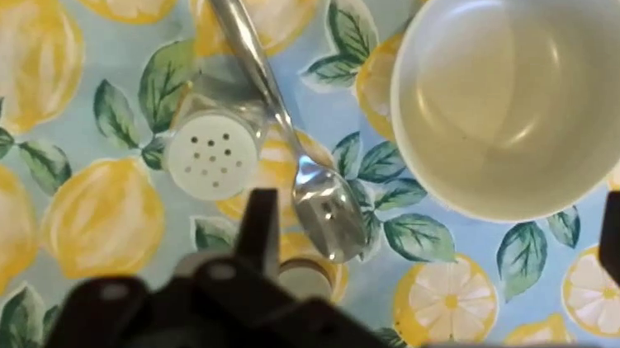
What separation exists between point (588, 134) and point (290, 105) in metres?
0.179

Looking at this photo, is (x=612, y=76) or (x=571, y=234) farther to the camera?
(x=571, y=234)

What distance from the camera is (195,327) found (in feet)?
0.377

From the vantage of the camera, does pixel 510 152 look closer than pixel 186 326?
No

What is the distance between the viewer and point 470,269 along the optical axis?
1.359ft

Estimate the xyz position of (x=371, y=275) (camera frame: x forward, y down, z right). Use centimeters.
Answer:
(40.6, 6.7, 4.1)

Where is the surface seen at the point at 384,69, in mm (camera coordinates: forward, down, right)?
(370, -65, 46)

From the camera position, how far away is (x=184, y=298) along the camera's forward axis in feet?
0.381

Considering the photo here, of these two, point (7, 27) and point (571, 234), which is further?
point (571, 234)

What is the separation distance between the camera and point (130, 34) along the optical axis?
13.61 inches

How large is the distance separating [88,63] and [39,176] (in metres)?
0.074

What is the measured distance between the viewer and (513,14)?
1.163 ft

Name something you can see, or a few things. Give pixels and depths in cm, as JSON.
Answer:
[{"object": "small pale round lid", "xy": [305, 279], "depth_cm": 39.2}, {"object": "cream bowl", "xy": [518, 92], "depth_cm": 37.2}, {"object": "spoon", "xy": [247, 34], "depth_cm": 34.9}]

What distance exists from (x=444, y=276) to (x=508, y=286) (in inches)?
1.90

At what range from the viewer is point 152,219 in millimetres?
377

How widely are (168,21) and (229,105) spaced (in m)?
0.093

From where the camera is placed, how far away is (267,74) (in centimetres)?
35.3

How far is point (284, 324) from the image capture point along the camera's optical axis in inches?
3.69
